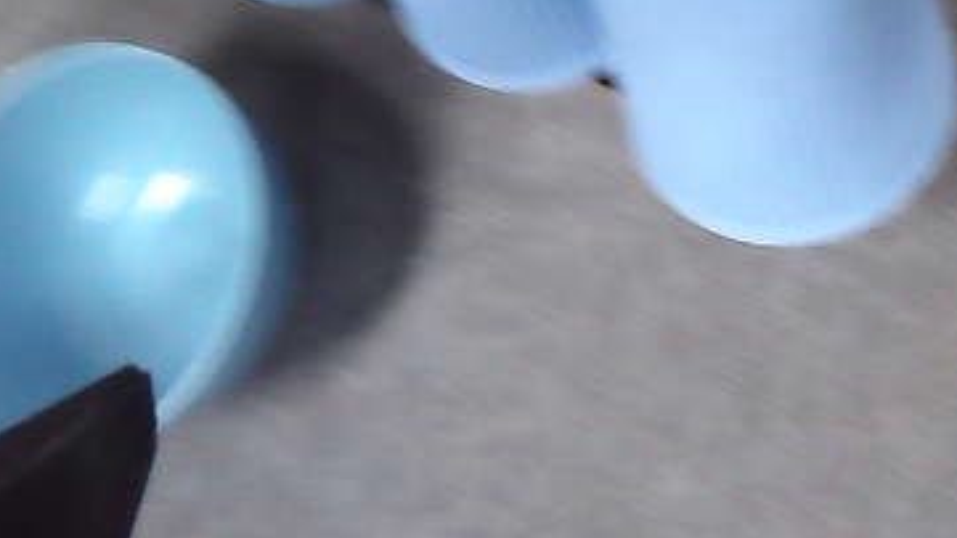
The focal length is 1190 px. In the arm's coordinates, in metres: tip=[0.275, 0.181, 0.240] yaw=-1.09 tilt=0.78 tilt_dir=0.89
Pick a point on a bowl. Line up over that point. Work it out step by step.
Bowl: pixel (83, 237)
Going straight down, the gripper lands at: (887, 483)
Gap right in the picture: about -0.244 m
Gap up in the picture: about 0.074 m
Picture right, in the arm's axes = (cos(yaw), sin(yaw)) = (cos(-1.09), sin(-1.09)) = (0.462, -0.887)
Picture up, in the arm's axes = (-sin(yaw), cos(yaw)) = (0.887, 0.462)
Move = gap right * picture right + gap up * picture up = -0.244 * (0.462, -0.887) + 0.074 * (0.887, 0.462) = (-0.047, 0.251) m
Target = tip + move = (0.275, 0.181) + (-0.047, 0.251) = (0.228, 0.432) m
Distance to move = sqrt((-0.047)^2 + 0.251^2) = 0.255 m
Lined up before moving (within 0.02 m)? 0.255 >= 0.02, so no
